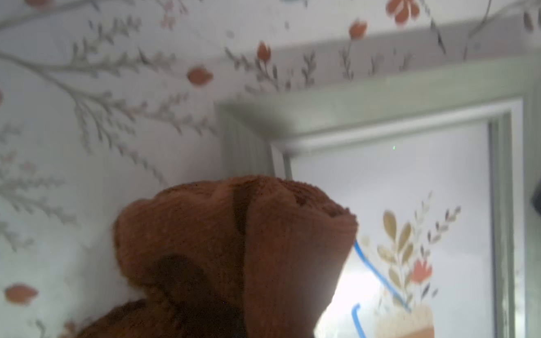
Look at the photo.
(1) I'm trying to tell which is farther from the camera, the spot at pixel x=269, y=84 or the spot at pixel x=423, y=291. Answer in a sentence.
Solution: As for the spot at pixel x=269, y=84 and the spot at pixel x=423, y=291, the farther away is the spot at pixel x=423, y=291.
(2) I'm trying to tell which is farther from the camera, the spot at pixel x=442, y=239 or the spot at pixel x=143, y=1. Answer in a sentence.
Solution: As for the spot at pixel x=442, y=239 and the spot at pixel x=143, y=1, the farther away is the spot at pixel x=442, y=239.
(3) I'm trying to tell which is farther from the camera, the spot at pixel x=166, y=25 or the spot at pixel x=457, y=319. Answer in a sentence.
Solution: As for the spot at pixel x=166, y=25 and the spot at pixel x=457, y=319, the farther away is the spot at pixel x=457, y=319.
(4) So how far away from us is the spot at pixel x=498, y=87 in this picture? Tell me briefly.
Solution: The depth of the spot at pixel x=498, y=87 is 11.0 centimetres.
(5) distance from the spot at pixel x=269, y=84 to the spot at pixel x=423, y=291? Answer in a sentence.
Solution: Going straight from the spot at pixel x=269, y=84 to the spot at pixel x=423, y=291 covers 10.9 centimetres.
